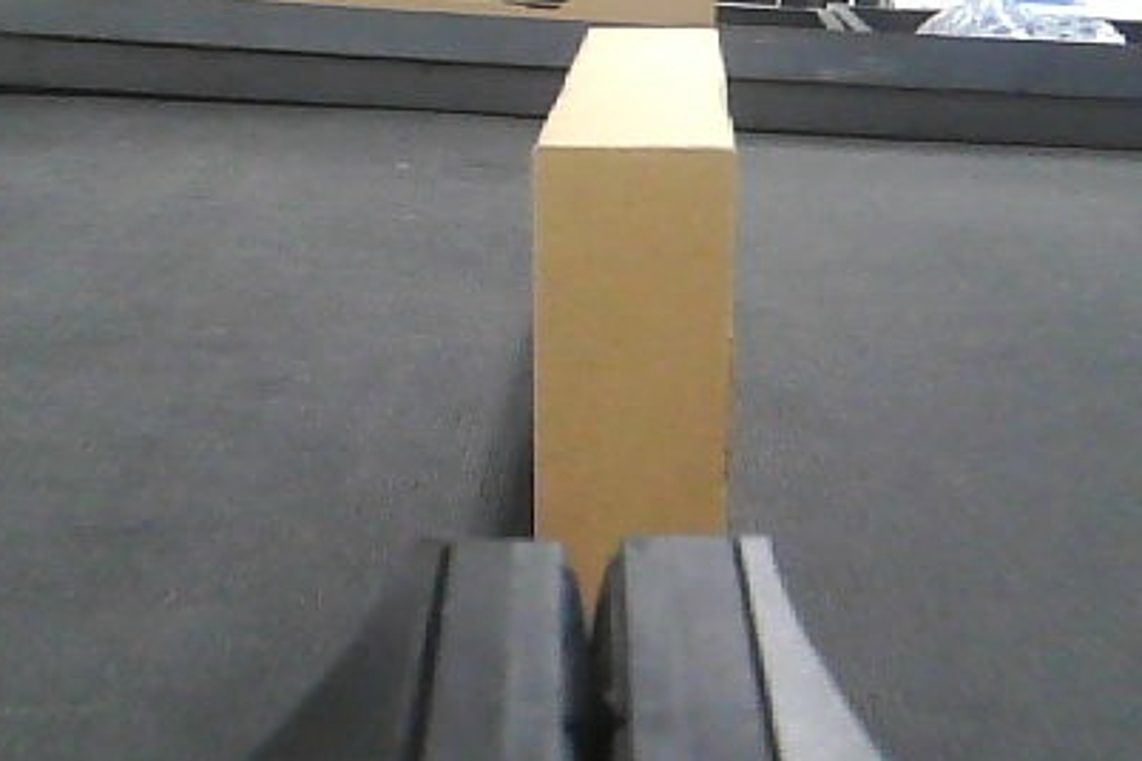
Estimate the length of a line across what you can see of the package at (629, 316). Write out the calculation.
Physical size ≈ 5.2 cm
Opposite edges: (535, 316), (734, 316)
Apparent size = 734 − 535 = 199 px
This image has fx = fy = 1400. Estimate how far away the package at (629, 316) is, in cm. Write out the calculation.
Depth = focal length × physical size ÷ apparent size = 1400 × 5.2 ÷ 199 = 36.6 cm
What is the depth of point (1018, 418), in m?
0.584
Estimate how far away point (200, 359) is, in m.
0.589
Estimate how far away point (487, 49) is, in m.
1.040
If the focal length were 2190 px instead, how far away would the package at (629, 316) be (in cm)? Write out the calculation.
Depth = focal length × physical size ÷ apparent size = 2190 × 5.2 ÷ 199 = 57.2 cm
